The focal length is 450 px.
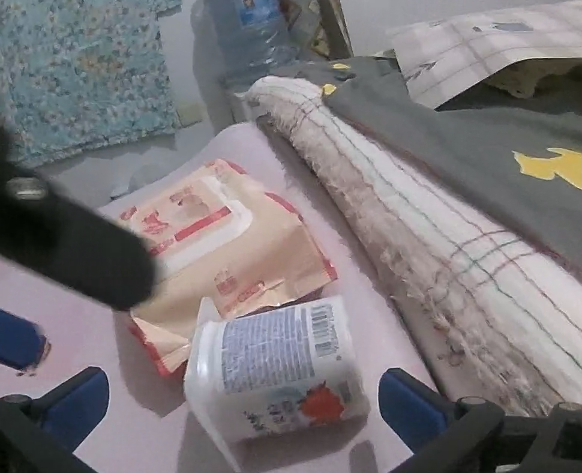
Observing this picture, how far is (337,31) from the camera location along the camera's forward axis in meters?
1.538

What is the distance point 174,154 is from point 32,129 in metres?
0.593

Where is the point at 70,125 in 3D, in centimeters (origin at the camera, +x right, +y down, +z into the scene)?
(-84.2, -45.0, 155.4)

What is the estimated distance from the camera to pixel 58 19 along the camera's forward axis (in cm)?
138.0

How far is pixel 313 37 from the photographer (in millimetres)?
1529

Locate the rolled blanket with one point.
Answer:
(445, 263)

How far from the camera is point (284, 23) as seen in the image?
1461mm

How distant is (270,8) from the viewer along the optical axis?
4.595ft

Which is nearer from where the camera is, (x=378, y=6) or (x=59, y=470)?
(x=59, y=470)

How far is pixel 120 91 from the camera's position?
1.561m

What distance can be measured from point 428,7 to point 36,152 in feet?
5.618

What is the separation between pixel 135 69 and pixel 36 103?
0.410 meters

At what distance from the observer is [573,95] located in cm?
28.0

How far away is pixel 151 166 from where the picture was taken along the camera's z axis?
170.8cm

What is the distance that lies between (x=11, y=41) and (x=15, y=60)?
80 mm

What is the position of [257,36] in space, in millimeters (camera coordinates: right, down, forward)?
(-100, -681, 1410)

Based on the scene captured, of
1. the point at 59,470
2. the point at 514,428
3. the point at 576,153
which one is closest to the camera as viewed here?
the point at 59,470

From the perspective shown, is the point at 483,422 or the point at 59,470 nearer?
the point at 59,470
